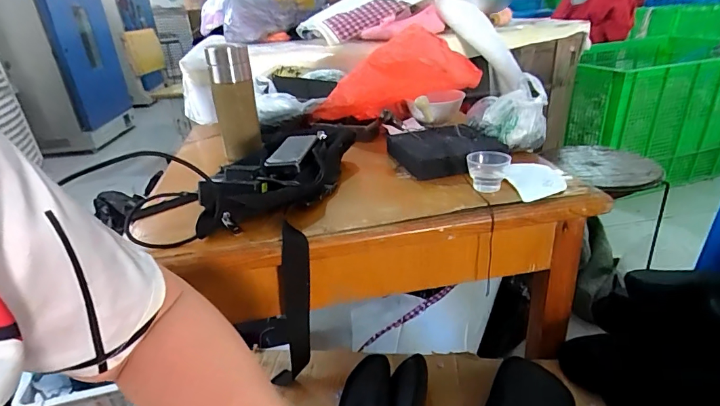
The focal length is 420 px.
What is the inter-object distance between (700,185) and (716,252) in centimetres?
124.0

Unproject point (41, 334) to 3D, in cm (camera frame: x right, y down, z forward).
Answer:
(-17.7, 7.3, 23.2)

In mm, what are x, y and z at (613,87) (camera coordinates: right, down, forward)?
(915, -417, 1506)

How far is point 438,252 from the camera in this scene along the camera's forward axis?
1.739 feet

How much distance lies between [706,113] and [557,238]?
5.471ft

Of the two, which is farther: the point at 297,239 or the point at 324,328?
the point at 324,328

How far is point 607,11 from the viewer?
206.4cm

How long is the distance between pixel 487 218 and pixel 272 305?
29.4cm

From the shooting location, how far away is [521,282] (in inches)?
39.57

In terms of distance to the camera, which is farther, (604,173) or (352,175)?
(604,173)

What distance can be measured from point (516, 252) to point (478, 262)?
5.2cm

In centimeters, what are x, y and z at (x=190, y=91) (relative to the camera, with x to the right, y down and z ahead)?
(-40.0, -26.2, 98.3)

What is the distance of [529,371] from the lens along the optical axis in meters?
0.593

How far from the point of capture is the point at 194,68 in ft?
3.119

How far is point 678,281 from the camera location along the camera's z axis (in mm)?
582

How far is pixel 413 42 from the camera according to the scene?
0.782 m

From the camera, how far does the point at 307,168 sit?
0.595m

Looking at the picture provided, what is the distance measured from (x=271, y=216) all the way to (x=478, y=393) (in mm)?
378

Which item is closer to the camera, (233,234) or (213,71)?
(233,234)

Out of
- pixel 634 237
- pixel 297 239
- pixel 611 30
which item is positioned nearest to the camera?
pixel 297 239

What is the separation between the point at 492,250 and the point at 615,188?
1.664 ft

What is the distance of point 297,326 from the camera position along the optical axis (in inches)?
21.76

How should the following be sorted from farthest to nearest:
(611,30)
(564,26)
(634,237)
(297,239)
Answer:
(611,30), (634,237), (564,26), (297,239)
